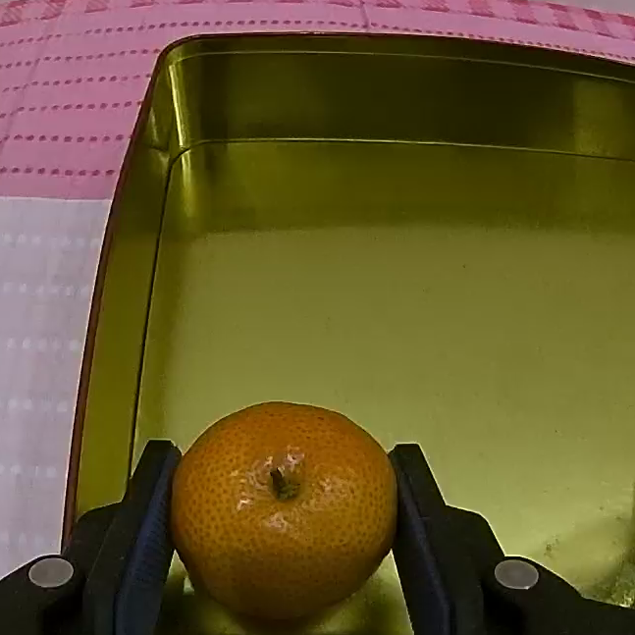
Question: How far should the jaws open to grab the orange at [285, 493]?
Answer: 38 mm.

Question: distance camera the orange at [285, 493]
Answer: 93 mm.

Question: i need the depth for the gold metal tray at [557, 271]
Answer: 190 mm.

